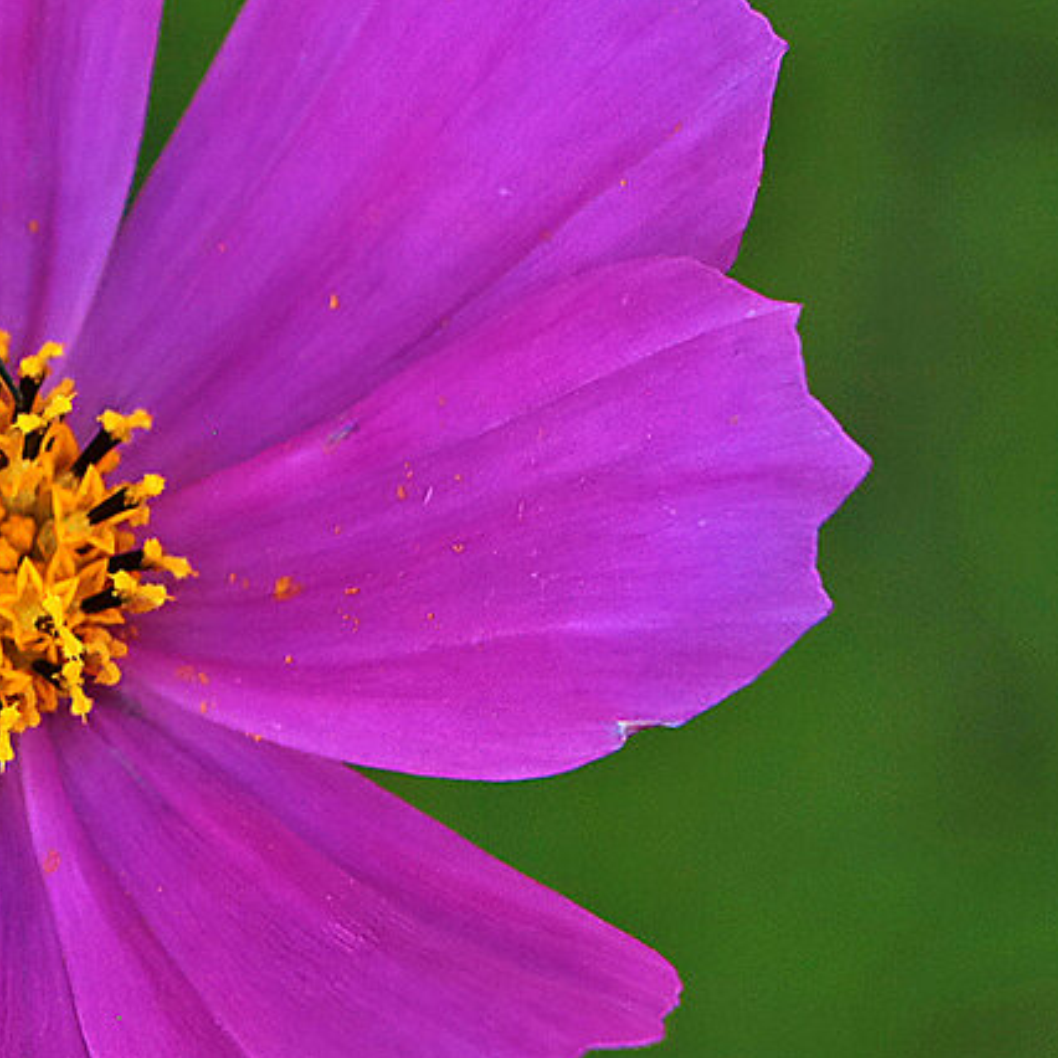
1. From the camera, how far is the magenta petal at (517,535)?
Approx. 0.126 m.
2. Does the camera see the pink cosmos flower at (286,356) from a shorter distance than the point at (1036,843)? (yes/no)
Yes.
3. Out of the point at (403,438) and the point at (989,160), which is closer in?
The point at (403,438).
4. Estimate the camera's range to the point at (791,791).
Approx. 0.175 m.
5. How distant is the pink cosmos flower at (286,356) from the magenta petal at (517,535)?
Approx. 0.016 m.
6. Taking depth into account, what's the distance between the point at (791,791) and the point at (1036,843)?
Approx. 0.012 m.
